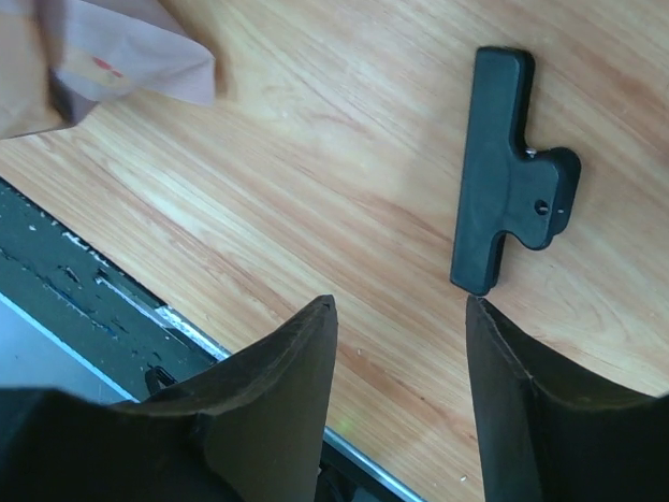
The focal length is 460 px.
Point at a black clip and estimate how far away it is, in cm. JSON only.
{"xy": [520, 181], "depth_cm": 17.1}
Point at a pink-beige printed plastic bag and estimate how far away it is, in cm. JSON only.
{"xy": [52, 54], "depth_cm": 18.9}
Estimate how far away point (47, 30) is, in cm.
18.4
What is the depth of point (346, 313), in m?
0.25
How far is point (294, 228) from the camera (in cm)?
24.1
